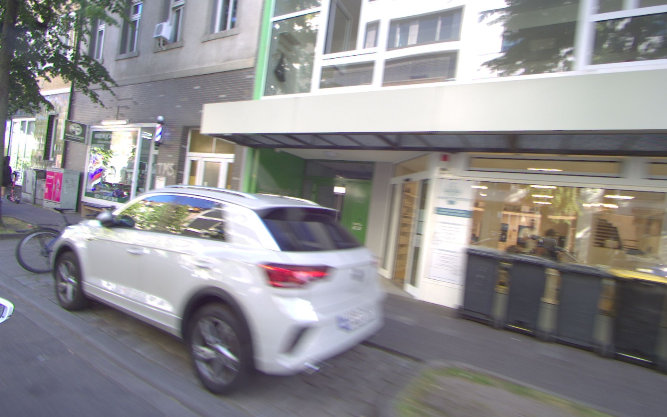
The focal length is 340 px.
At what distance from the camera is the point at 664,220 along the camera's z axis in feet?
28.6

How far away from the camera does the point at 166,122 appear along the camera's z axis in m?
10.2

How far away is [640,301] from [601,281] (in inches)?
15.9

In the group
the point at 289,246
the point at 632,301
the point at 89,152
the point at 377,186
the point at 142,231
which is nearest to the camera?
the point at 289,246

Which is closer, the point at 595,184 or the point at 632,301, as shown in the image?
the point at 632,301

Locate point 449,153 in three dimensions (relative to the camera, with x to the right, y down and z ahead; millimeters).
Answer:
(1966, -1074, 5913)

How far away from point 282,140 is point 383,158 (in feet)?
7.64

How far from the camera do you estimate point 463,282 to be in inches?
221

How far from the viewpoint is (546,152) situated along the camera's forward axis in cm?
495

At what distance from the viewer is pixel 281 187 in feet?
29.5

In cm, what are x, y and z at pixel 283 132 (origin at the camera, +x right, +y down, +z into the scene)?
(-90, -144, 600)

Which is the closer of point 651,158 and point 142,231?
point 142,231

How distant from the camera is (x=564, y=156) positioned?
17.2 feet

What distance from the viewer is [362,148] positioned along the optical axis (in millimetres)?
6556

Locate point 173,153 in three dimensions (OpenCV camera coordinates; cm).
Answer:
(-469, -180, 993)

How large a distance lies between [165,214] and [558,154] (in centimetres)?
526

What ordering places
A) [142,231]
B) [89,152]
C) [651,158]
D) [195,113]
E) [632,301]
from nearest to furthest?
1. [142,231]
2. [632,301]
3. [651,158]
4. [195,113]
5. [89,152]

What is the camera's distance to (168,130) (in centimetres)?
1010

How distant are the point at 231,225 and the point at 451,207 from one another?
13.8 ft

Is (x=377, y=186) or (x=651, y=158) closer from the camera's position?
(x=651, y=158)

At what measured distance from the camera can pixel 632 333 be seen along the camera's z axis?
4070mm

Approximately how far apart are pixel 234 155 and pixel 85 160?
7.59 metres

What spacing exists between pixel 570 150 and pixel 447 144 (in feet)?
5.63
